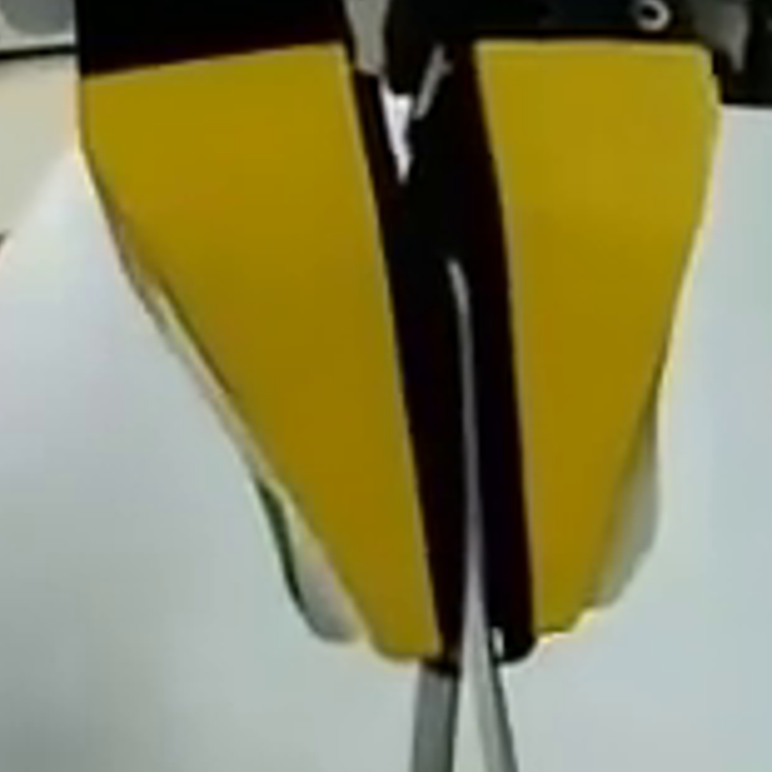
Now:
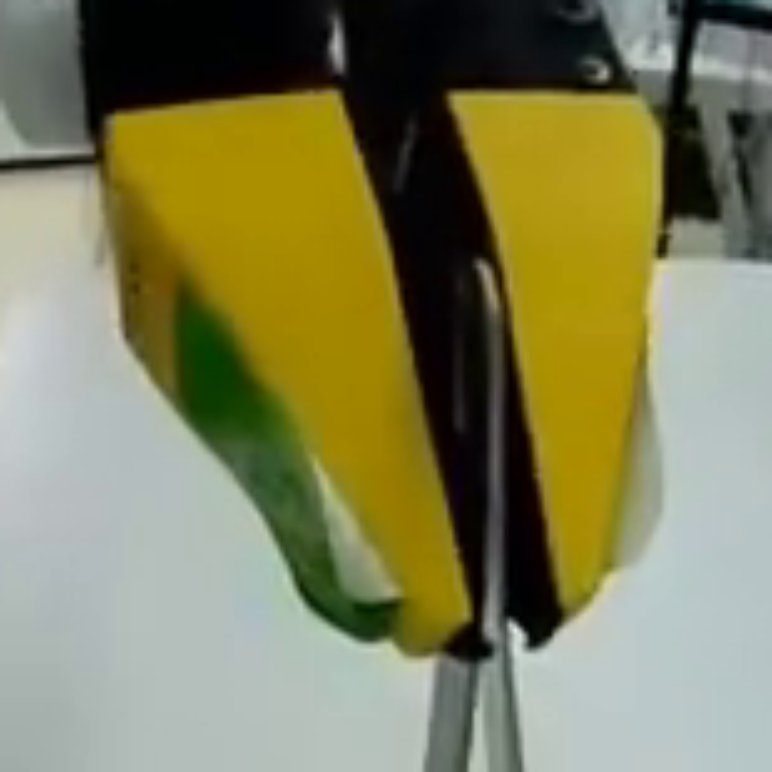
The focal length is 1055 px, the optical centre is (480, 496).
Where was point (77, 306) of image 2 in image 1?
hidden
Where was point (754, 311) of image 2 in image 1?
out of view
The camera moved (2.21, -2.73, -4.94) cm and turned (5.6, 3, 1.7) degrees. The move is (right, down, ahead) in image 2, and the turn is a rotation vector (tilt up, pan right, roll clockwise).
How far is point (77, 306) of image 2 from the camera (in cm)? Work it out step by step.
Same point in image 1: hidden, so can't triangulate
Estimated depth ≈ 58.0 cm
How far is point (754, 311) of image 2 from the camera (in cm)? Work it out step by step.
Same point in image 1: out of view, so can't triangulate
Estimated depth ≈ 64.6 cm
